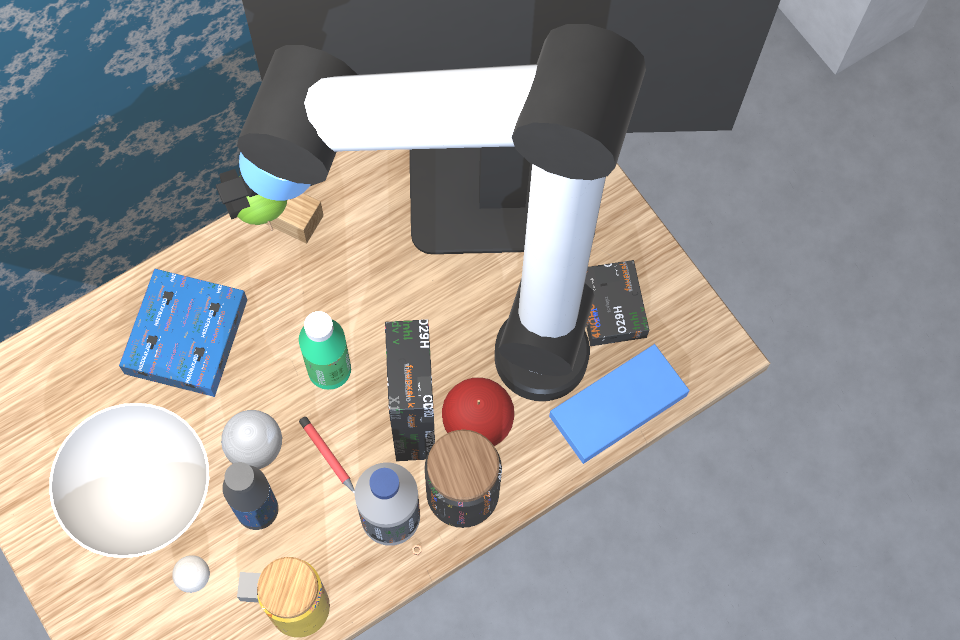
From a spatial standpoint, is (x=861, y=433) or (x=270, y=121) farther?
(x=861, y=433)

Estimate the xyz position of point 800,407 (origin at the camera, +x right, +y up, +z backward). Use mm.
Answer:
(575, -157, -2604)

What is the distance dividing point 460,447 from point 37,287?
96.6 cm

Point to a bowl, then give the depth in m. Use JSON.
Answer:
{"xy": [129, 480], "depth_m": 1.617}

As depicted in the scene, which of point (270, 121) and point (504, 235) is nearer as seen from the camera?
point (270, 121)

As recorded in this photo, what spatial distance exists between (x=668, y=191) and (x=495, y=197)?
43.39 inches

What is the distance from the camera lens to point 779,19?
2.89 metres

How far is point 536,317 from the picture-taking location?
148.2 centimetres

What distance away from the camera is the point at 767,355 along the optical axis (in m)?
2.64

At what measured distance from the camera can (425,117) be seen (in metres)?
1.16

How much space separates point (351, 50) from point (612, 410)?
0.50 meters

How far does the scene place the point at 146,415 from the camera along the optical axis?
160.5 cm

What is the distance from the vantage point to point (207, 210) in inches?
91.05

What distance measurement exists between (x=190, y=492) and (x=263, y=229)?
33.2 cm

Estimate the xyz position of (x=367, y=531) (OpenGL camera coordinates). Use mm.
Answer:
(-122, -230, -1577)

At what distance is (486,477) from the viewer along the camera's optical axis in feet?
4.92

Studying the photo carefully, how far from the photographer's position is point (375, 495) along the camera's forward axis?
57.95 inches

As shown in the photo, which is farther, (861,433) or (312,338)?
(861,433)

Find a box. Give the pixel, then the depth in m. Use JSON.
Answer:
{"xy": [183, 332], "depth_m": 1.651}
